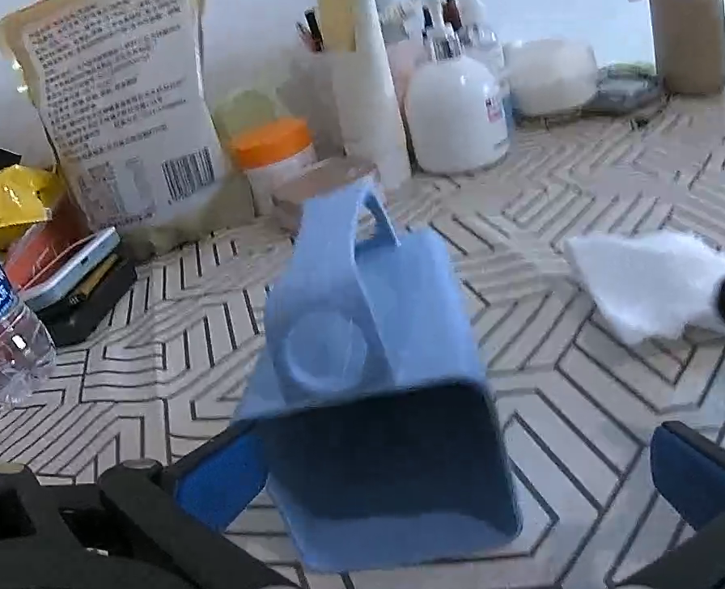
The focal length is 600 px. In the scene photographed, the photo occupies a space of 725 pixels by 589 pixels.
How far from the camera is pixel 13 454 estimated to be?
27.4 cm

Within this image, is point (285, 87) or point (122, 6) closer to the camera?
point (122, 6)

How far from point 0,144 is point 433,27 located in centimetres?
39.3

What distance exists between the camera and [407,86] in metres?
0.431

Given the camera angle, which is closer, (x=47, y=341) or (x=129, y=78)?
(x=47, y=341)

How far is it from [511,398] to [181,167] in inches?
11.31

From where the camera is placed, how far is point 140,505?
8.4 cm

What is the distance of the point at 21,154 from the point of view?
0.476 metres

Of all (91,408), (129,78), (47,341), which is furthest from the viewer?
(129,78)

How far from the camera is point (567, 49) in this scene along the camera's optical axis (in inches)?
19.14

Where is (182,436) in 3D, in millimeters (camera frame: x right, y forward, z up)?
(-83, 262, -63)

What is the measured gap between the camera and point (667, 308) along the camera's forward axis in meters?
0.229

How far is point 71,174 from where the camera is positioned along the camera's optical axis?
1.363 feet

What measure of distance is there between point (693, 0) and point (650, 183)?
0.214 meters

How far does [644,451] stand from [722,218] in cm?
19.2

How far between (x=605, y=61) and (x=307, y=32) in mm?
317

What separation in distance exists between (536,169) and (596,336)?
209mm

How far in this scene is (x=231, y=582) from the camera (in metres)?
0.068

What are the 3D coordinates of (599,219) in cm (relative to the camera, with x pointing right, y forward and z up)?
(14.3, 34.8, 4.6)

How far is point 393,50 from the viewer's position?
0.427 meters

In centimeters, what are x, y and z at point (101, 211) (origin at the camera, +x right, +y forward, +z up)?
(-19.6, 42.1, 6.1)

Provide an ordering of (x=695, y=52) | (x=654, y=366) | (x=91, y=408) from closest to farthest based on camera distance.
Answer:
(x=654, y=366) < (x=91, y=408) < (x=695, y=52)
